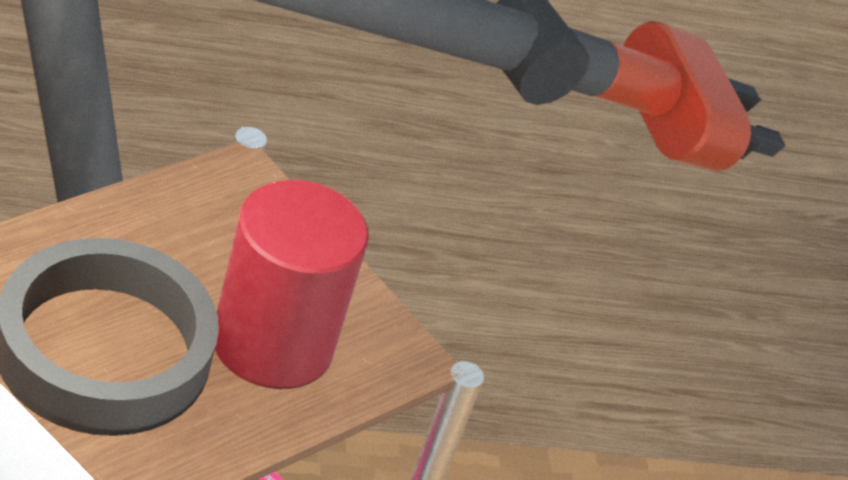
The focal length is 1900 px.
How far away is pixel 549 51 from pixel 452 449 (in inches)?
18.51

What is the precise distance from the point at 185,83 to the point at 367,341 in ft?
6.804

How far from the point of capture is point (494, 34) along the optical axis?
129.8 cm

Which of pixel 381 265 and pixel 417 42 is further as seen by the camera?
pixel 381 265

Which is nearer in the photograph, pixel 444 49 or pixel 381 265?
pixel 444 49

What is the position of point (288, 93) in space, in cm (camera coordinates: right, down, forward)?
(-21.1, -22.8, 295.9)

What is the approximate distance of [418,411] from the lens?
2.556m

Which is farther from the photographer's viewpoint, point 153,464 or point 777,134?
point 777,134

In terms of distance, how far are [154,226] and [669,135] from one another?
63.1cm

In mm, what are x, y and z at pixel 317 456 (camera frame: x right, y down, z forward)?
(-91, 184, 1620)

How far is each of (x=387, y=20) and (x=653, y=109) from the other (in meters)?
0.297

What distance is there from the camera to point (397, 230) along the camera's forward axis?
279.8cm

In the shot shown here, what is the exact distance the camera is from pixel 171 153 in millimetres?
2800

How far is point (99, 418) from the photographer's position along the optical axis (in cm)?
80.8

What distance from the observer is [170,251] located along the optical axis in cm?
90.4

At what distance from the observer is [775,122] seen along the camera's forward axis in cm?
320.6

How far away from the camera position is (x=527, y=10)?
4.413 feet
